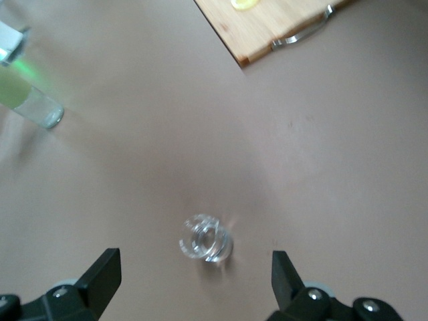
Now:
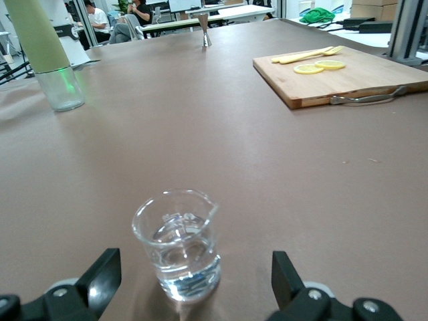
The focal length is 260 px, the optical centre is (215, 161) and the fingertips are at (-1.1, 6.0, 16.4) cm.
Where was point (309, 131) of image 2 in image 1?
[261, 95]
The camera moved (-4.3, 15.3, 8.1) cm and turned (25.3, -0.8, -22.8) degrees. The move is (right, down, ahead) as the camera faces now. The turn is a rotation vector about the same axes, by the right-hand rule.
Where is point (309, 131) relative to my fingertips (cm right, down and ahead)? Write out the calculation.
Match in image 1: (261, 95)
Lens distortion: small
Without the rotation = (261, 95) rotated by (-25.3, 0.8, 22.8) degrees = (264, 233)
Parallax in y = 233 − 131 = 102 px
Pixels from centre = 233 − 161 = 72 px
Depth = (focal length × move down − pixels from centre × move ahead) ÷ parallax = (260 × 15.3 − 72 × 8.1) ÷ 102 = (3978 − 583.2) ÷ 102 = 3394.8 ÷ 102 = 33.3 cm
Right of the camera = (x − centre x) × depth ÷ focal length = (309 − 215) × 33.3 ÷ 260 = 12.0 cm
Down from the camera = (y − centre y) × depth ÷ focal length = (131 − 161) × 33.3 ÷ 260 = -3.8 cm
From the fingertips = (right, down, depth) − fingertips = (12.0, -3.8, 33.3) − (-1.1, 6.0, 16.4) = (13.1, -9.8, 16.9) cm
Between the fingers? no
